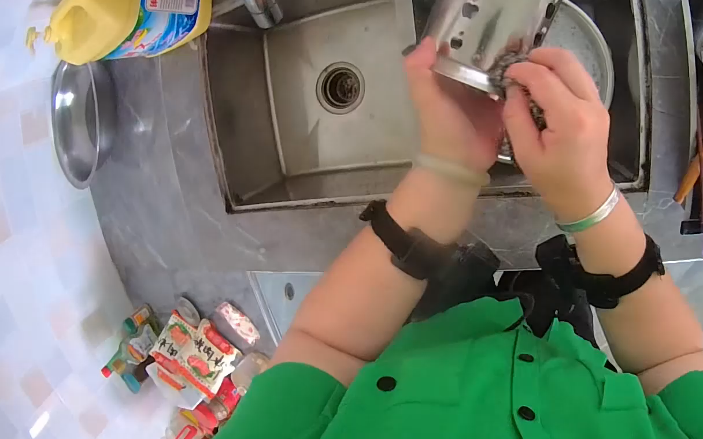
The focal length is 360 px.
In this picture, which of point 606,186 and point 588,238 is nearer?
point 606,186

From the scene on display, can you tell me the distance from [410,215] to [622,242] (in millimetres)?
172

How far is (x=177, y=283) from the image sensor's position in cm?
82.8

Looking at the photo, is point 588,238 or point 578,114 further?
point 588,238

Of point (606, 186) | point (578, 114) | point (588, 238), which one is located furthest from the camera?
point (588, 238)

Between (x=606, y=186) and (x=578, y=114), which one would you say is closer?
(x=578, y=114)

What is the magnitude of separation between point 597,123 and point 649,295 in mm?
155

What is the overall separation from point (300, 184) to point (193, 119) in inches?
11.72

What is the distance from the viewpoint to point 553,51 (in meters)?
0.190

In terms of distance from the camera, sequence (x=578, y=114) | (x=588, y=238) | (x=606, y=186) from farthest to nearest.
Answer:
1. (x=588, y=238)
2. (x=606, y=186)
3. (x=578, y=114)

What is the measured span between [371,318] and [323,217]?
31.9cm

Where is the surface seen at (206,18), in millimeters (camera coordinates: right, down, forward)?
(-278, -343, 518)

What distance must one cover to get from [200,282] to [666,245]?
932 millimetres

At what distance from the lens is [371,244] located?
0.968 ft

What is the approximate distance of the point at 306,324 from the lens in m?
0.316

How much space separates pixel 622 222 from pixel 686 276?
59.19 inches

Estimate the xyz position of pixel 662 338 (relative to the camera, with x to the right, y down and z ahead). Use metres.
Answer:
(0.261, 0.106, 0.206)

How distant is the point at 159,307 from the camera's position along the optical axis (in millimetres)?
921

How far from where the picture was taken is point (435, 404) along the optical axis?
190 millimetres

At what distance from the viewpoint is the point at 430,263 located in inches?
11.20

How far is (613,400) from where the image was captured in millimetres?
156

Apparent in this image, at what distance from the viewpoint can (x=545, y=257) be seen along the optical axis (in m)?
0.290

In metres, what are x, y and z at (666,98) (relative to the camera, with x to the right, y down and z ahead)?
(0.411, -0.176, 0.319)
